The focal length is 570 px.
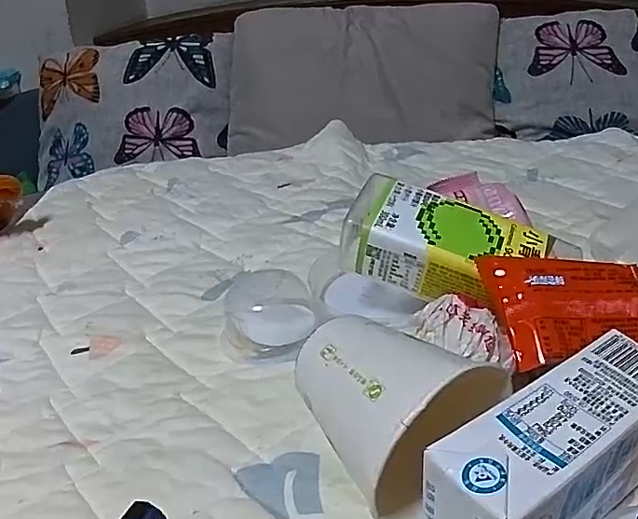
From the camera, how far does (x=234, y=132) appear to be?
1.283 m

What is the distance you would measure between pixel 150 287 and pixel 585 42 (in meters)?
1.091

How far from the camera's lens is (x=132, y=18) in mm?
1865

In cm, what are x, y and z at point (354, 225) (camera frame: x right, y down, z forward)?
(1.9, -1.9, 31.5)

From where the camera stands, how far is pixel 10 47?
148.2 centimetres

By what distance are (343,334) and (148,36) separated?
60.47 inches

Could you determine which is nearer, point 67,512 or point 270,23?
point 67,512

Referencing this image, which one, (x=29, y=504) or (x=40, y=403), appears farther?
(x=40, y=403)

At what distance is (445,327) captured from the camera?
272mm

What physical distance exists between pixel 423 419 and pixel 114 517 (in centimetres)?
15.9

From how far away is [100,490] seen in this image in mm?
262

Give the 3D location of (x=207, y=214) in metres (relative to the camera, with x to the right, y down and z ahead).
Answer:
(-0.106, -0.043, 0.536)

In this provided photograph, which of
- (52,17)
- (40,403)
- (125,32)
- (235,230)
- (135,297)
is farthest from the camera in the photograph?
(125,32)

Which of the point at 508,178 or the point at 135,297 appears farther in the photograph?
the point at 508,178

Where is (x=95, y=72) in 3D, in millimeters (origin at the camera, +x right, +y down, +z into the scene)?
(-531, -450, 1235)

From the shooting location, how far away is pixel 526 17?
3.772ft

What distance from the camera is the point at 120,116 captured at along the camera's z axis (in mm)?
1246

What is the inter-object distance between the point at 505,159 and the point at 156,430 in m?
0.452

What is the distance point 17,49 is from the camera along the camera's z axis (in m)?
1.483

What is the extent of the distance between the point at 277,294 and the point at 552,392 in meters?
0.193

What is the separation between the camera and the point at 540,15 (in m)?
1.128

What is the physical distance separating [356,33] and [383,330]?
1074mm

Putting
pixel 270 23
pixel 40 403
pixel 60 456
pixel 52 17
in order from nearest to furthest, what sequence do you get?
pixel 60 456 → pixel 40 403 → pixel 270 23 → pixel 52 17
